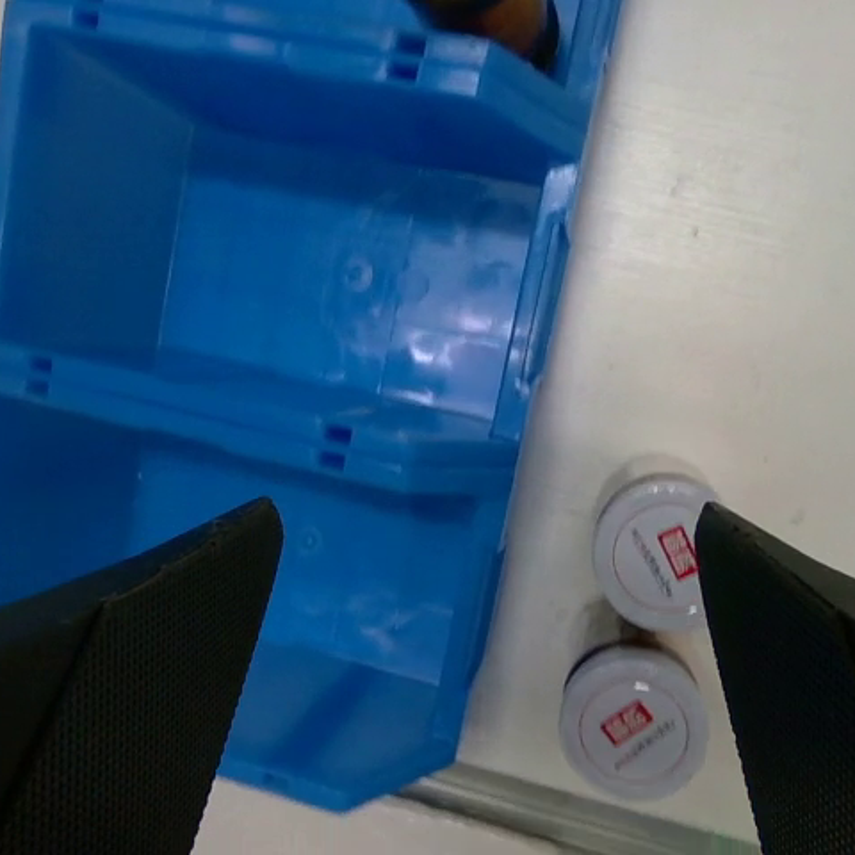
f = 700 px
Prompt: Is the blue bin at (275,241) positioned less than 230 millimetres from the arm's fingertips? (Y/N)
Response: N

